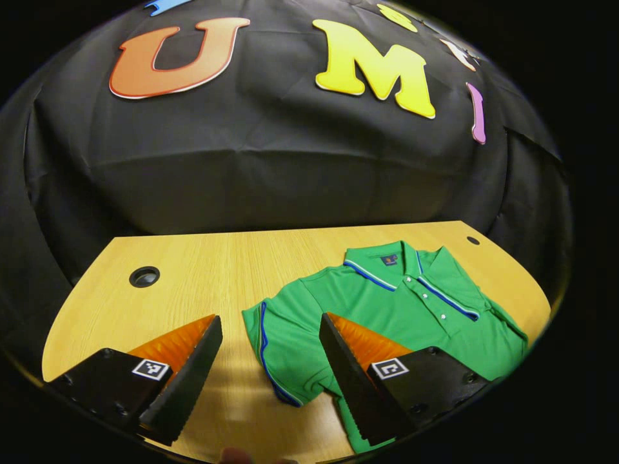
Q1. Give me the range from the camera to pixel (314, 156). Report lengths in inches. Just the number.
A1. 14.6

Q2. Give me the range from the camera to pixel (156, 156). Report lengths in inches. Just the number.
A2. 10.6

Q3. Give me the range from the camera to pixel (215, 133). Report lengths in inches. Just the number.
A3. 11.6

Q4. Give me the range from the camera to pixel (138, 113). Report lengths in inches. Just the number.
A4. 8.4

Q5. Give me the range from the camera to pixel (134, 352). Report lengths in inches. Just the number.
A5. 2.4

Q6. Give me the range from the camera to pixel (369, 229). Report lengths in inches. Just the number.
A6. 18.6

